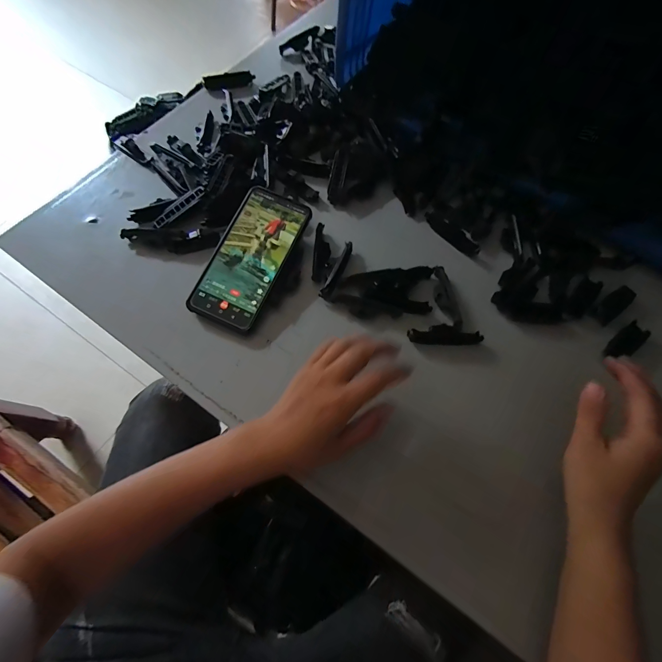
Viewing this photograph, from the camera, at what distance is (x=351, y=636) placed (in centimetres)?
38.9

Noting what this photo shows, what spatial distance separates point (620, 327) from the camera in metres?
0.384

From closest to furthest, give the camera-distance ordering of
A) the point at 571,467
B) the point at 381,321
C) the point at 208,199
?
the point at 571,467
the point at 381,321
the point at 208,199

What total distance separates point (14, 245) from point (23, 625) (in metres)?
0.398

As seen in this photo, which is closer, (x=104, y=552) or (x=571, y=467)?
(x=104, y=552)

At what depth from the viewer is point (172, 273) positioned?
40.6 centimetres

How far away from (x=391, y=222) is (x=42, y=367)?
1.419 metres

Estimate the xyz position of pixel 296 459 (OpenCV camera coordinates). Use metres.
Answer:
(-0.029, 0.107, 0.277)

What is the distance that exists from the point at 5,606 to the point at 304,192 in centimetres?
45.8

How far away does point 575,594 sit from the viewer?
0.821ft

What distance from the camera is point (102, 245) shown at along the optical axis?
0.418 metres

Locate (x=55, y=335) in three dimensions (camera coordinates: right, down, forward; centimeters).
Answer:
(-106.5, 1.8, 128.5)

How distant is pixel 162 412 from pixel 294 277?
277mm

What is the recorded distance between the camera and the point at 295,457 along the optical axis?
0.277 meters

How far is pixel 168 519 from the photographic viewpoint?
26.8 centimetres

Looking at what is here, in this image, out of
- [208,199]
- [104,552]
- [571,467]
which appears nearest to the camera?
[104,552]

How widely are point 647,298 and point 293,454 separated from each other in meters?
0.455

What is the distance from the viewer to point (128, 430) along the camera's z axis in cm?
47.4

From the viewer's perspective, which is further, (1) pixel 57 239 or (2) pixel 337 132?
(2) pixel 337 132

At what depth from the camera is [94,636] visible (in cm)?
34.8

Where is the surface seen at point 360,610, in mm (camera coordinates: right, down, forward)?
(36, 345, 411)

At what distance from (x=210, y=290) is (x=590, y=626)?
431 millimetres

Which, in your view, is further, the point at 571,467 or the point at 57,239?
the point at 57,239
